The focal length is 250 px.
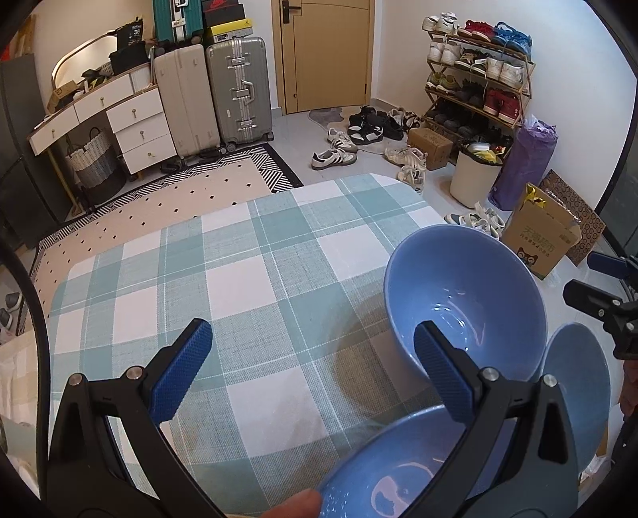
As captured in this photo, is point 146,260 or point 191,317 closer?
point 191,317

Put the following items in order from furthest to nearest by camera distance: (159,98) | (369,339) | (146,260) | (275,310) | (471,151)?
(159,98) → (471,151) → (146,260) → (275,310) → (369,339)

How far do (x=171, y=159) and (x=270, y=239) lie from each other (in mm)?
1408

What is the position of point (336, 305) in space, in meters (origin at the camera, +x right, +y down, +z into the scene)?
(0.025, 0.060, 0.253)

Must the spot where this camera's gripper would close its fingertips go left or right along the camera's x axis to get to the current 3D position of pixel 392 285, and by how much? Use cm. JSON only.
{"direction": "right", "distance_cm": 6.0}

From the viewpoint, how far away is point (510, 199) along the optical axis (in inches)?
38.16

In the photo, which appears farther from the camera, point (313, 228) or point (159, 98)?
point (159, 98)

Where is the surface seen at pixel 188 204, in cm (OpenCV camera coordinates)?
(-60.1, -21.7, 106.9)

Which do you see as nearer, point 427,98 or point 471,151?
point 471,151

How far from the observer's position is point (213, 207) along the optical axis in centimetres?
104.2

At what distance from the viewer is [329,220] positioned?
0.337 m

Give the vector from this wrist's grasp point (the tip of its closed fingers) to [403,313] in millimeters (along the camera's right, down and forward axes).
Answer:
(78, 21, 65)

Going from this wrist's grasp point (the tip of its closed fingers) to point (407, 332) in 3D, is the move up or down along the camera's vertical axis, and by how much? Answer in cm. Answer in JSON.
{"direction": "down", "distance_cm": 4.0}

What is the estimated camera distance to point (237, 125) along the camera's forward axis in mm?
1307

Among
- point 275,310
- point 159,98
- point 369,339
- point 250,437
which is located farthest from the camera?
point 159,98

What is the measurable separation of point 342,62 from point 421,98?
2.473 ft

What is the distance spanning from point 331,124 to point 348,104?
583 millimetres

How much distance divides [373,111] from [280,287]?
179.0 centimetres

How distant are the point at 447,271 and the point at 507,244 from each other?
0.937 meters

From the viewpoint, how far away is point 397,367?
0.205 metres

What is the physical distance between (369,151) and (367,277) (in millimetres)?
1275

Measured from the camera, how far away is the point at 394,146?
140.8 centimetres

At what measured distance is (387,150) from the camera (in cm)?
129.2

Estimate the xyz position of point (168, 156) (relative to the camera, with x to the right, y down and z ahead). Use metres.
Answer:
(-0.889, -0.570, 1.250)

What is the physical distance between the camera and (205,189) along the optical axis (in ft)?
3.754

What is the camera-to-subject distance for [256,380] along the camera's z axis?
7.86 inches

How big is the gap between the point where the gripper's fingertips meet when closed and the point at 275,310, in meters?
0.129
